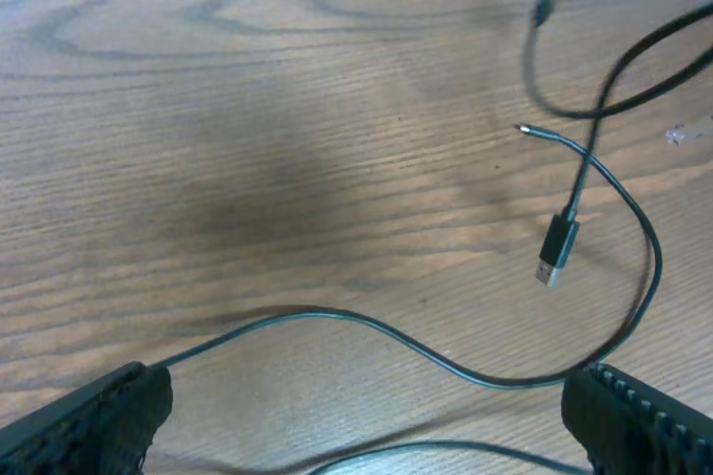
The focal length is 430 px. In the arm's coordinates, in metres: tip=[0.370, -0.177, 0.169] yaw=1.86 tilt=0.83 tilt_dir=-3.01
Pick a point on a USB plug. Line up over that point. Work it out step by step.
USB plug: at (561, 231)
Spot straight below the gripper: (319, 396)
Error right in the picture ≈ 0.171 m
Error up in the picture ≈ 0.114 m
Picture right, in the arm's axes = (cos(yaw), sin(yaw)) = (cos(1.86), sin(1.86)) = (-0.285, 0.958)
Picture up, in the arm's axes = (-sin(yaw), cos(yaw)) = (-0.958, -0.285)
Move = error right * picture right + error up * picture up = 0.171 * (-0.285, 0.958) + 0.114 * (-0.958, -0.285) = (-0.158, 0.131) m
Goal = tip + move = (0.370, -0.177) + (-0.158, 0.131) = (0.212, -0.046) m
Length of the move = sqrt((-0.158)^2 + 0.131^2) = 0.205 m
Already lined up (within 0.02 m)? 0.205 >= 0.02, so no
